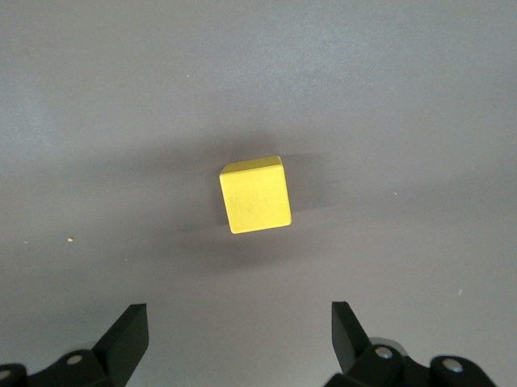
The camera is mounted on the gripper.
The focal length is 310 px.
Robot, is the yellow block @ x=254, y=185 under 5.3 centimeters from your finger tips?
No.
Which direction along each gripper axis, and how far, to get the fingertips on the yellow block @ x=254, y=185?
0.7 centimeters to the right, 5.7 centimeters up, 8.7 centimeters forward.
